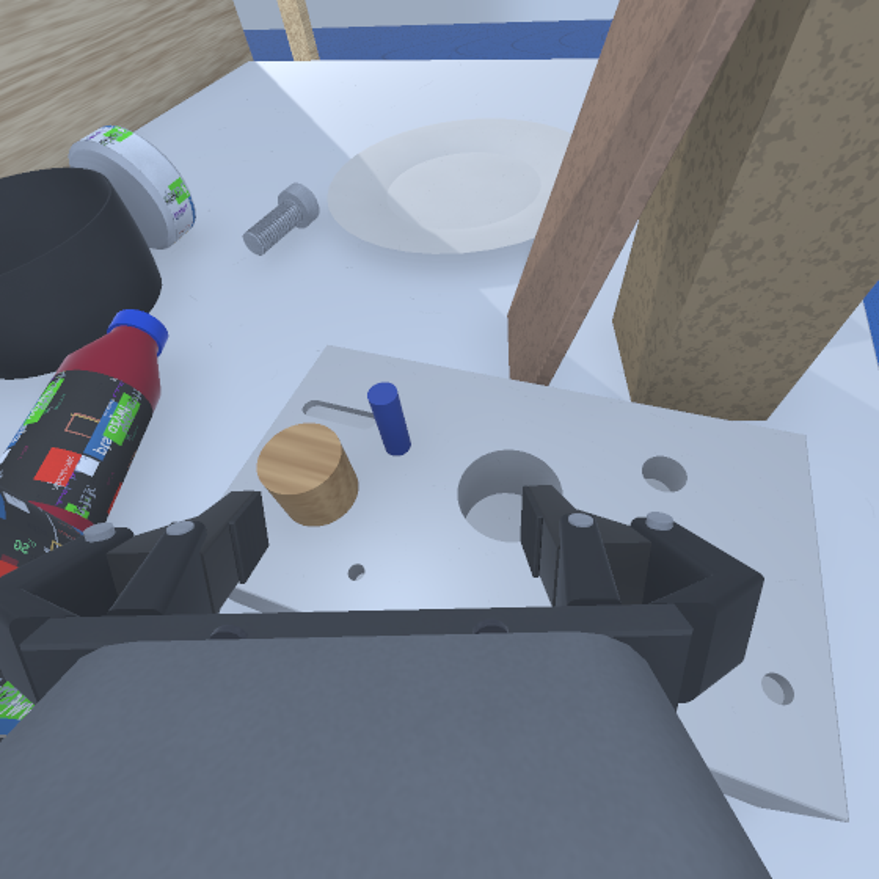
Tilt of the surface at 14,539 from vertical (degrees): 0
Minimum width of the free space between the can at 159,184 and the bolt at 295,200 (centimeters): 6.1
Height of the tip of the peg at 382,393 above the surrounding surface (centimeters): 3.2
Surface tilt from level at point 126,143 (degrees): 31
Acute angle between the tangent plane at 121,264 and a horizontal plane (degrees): 86
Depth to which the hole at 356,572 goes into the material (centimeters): 1.0
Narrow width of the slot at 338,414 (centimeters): 0.9
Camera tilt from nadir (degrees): 36
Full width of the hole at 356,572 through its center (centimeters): 0.6
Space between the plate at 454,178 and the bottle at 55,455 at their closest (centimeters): 15.1
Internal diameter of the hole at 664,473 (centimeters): 1.6
